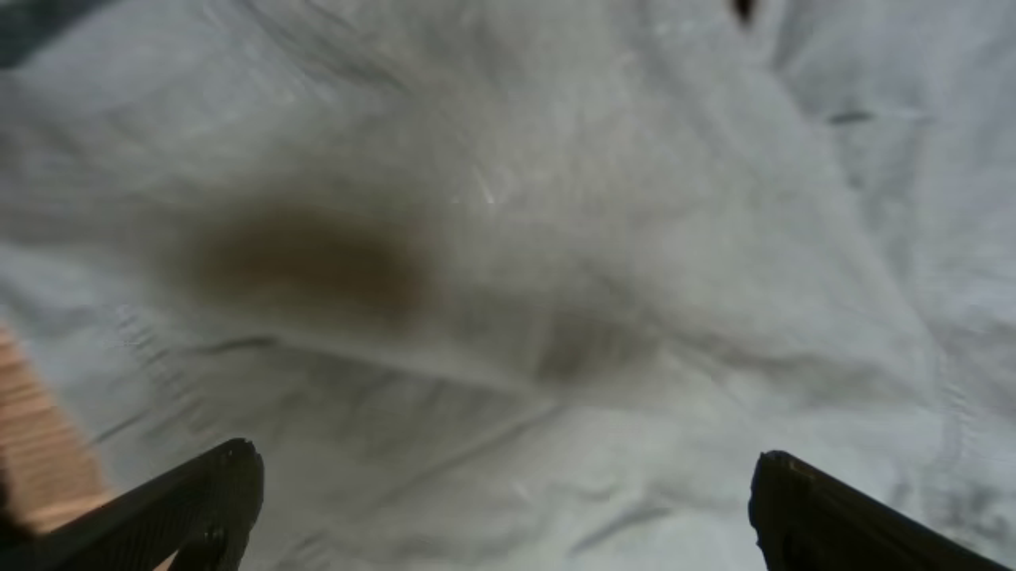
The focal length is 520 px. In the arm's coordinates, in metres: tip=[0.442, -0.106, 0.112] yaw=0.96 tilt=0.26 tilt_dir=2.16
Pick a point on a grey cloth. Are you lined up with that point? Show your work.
Grey cloth: at (481, 248)
Where the gripper would land: (480, 307)
Error right in the picture ≈ 0.001 m
Error up in the picture ≈ 0.024 m
Picture right, in the arm's axes = (cos(yaw), sin(yaw)) = (cos(0.96), sin(0.96)) = (0.574, 0.819)
Picture up, in the arm's axes = (-sin(yaw), cos(yaw)) = (-0.819, 0.574)
Move = error right × picture right + error up × picture up = 0.001 × (0.574, 0.819) + 0.024 × (-0.819, 0.574) = (-0.019, 0.015) m
Goal = tip + move = (0.442, -0.106) + (-0.019, 0.015) = (0.423, -0.091) m
Length of the move = √((-0.019)² + 0.015²) = 0.024 m
Lined up (within 0.02 m)? 0.024 ≥ 0.02, so no
